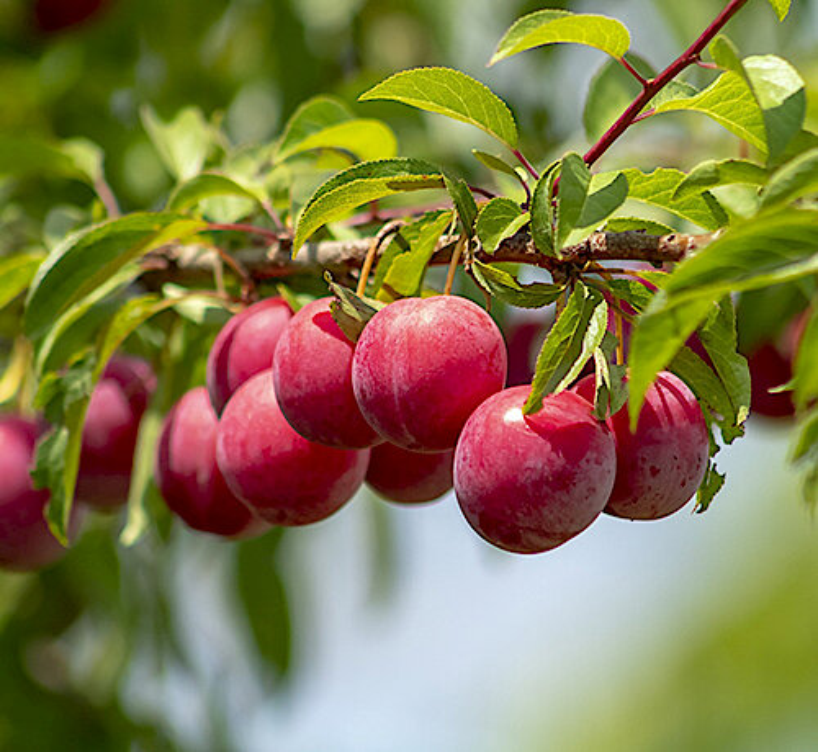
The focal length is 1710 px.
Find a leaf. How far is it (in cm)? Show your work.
Position in the image: (97, 262)
Edge pixels: (26, 304), (177, 214)
Size in the image = sqrt((177 - 26)**2 + (304 - 214)**2) = 176 px
True size ~ 5.4 cm
Distance = focal length * true size / size in the image = 1710 * 5.4 / 176 = 52.5 cm
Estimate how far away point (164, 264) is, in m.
0.59
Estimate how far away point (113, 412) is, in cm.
62.8
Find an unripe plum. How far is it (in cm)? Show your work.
Position in the image: (534, 470)
Edge pixels: (470, 523), (593, 417)
Size in the image = sqrt((593 - 470)**2 + (523 - 417)**2) = 162 px
True size ~ 4.0 cm
Distance = focal length * true size / size in the image = 1710 * 4.0 / 162 = 42.2 cm
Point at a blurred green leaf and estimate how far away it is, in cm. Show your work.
Position in the image: (450, 98)
Edge pixels: (386, 79), (516, 125)
Size in the image = sqrt((516 - 386)**2 + (125 - 79)**2) = 138 px
True size ~ 3.7 cm
Distance = focal length * true size / size in the image = 1710 * 3.7 / 138 = 45.8 cm
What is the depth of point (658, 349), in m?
0.37
